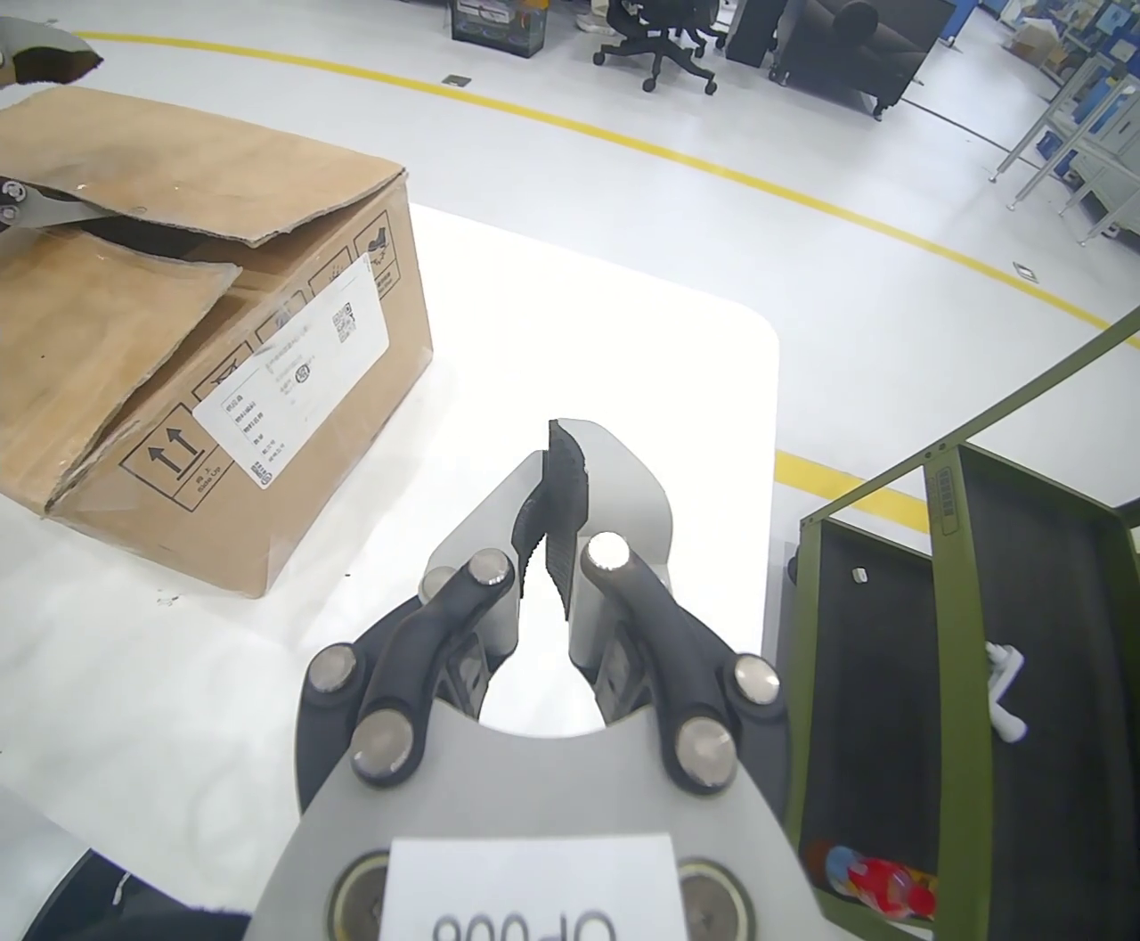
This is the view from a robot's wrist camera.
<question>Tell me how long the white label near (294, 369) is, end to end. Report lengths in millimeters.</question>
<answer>126</answer>
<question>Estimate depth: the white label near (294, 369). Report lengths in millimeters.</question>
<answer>228</answer>
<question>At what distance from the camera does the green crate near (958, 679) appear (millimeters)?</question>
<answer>465</answer>
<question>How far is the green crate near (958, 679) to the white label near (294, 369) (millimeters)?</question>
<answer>733</answer>
